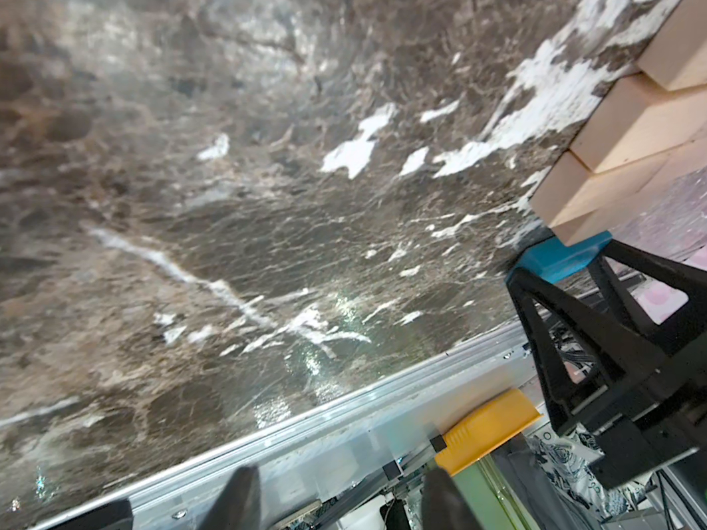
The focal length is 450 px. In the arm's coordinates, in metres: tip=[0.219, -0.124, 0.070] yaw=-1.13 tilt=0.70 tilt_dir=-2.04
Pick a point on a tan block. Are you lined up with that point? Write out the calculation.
Tan block: at (646, 120)
Going straight down, the gripper lands at: (241, 263)
Offset right in the picture ≈ 0.138 m
Offset up in the picture ≈ 0.001 m
Picture right, in the arm's axes = (cos(yaw), sin(yaw)) = (cos(-1.13), sin(-1.13)) = (0.427, -0.904)
Picture up, in the arm's axes = (-sin(yaw), cos(yaw)) = (0.904, 0.427)
Move = offset right * picture right + offset up * picture up = 0.138 * (0.427, -0.904) + 0.001 * (0.904, 0.427) = (0.060, -0.124) m
Target = tip + move = (0.219, -0.124) + (0.060, -0.124) = (0.279, -0.248) m
Distance to move = sqrt(0.060^2 + (-0.124)^2) = 0.138 m
Lined up (within 0.02 m)? 0.138 >= 0.02, so no
